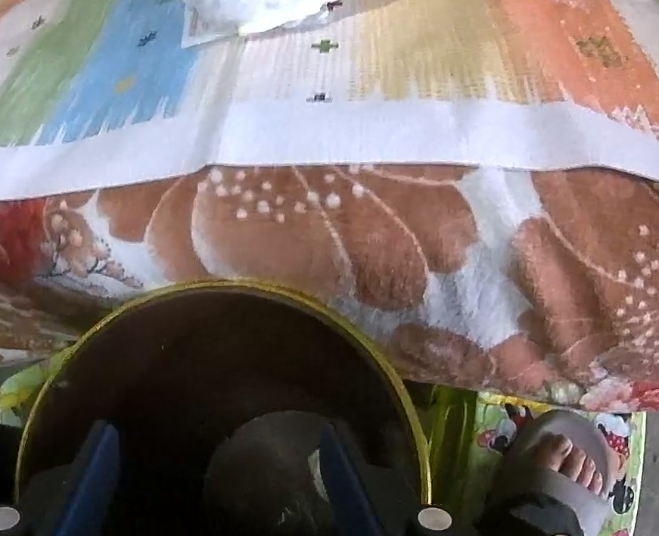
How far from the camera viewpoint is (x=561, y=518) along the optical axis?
1.046 feet

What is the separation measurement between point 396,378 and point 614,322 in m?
0.127

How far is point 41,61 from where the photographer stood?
34.1 cm

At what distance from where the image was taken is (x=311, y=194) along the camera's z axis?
0.735 ft

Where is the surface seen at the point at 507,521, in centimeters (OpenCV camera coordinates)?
(16.1, 20.1, 32.8)

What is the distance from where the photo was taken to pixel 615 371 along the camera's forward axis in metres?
0.258

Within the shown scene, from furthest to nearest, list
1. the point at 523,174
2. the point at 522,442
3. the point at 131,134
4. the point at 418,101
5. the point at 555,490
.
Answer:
1. the point at 522,442
2. the point at 555,490
3. the point at 131,134
4. the point at 418,101
5. the point at 523,174

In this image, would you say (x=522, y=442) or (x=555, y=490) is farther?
(x=522, y=442)

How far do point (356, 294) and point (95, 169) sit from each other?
170 millimetres

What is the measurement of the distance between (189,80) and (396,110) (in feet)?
0.439

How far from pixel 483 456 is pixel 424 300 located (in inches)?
11.39

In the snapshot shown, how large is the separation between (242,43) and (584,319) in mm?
263

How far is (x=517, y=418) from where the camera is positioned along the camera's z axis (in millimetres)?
451

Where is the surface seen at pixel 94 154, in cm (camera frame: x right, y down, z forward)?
(-14.2, -7.4, 25.8)

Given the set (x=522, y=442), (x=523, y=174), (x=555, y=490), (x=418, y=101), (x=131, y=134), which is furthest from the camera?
(x=522, y=442)

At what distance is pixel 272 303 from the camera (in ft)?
0.847

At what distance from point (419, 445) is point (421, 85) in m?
0.184

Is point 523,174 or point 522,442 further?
point 522,442

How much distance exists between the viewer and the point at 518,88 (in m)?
0.228

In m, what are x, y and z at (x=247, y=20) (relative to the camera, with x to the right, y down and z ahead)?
(-0.043, -0.159, 0.265)

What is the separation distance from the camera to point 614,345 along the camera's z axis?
23.0 cm

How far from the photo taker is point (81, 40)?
345 mm

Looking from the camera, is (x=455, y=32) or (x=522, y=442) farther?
(x=522, y=442)
